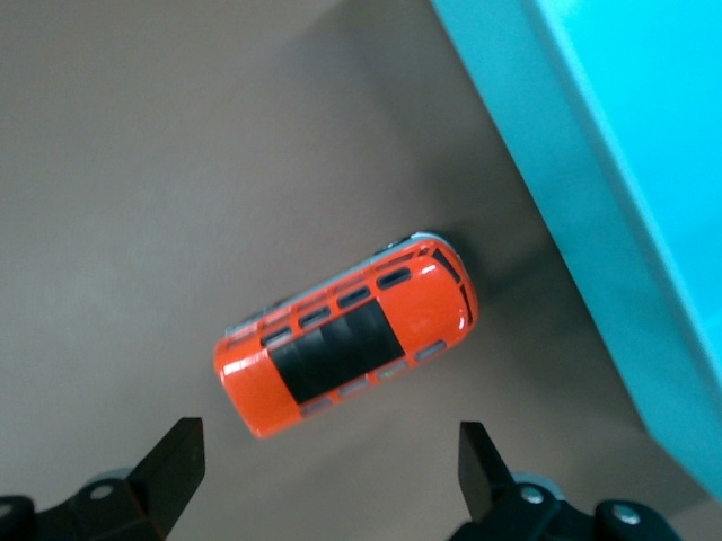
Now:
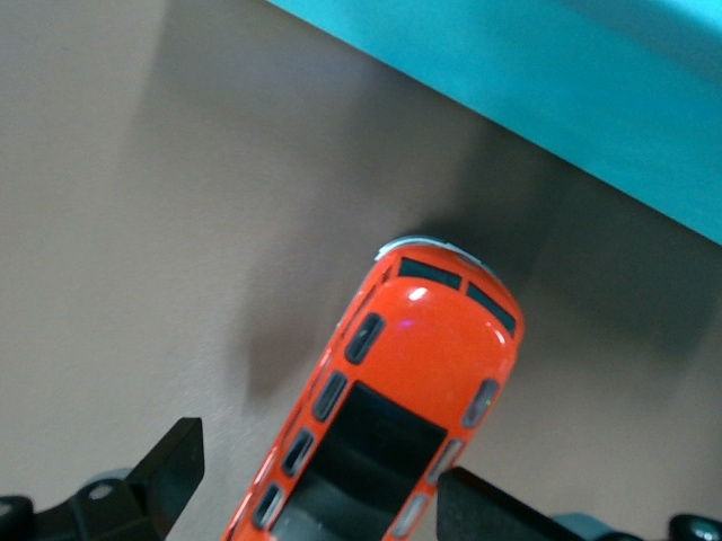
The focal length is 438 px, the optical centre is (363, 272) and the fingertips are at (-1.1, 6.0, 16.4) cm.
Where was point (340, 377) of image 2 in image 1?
[366, 290]
